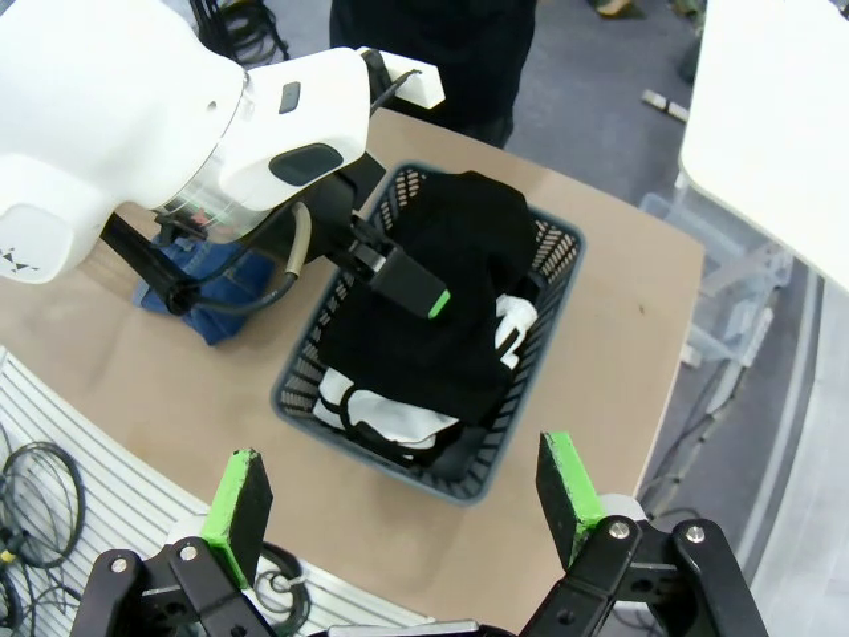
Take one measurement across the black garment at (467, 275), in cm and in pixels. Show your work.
Physical span ≈ 22.3 cm
Opposite edges: (391, 399), (519, 193)
Span in the image = sqrt((519 - 391)^2 + (399 - 193)^2) = 243 px
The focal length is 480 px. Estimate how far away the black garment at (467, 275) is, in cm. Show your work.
Distance from the camera = focal length * physical span / span in the image = 480 * 22.3 / 243 = 44.0 cm
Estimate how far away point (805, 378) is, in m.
1.400
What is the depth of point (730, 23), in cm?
76.4
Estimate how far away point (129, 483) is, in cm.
66.7
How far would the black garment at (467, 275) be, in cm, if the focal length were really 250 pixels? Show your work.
Distance from the camera = focal length * physical span / span in the image = 250 * 22.3 / 243 = 22.9 cm
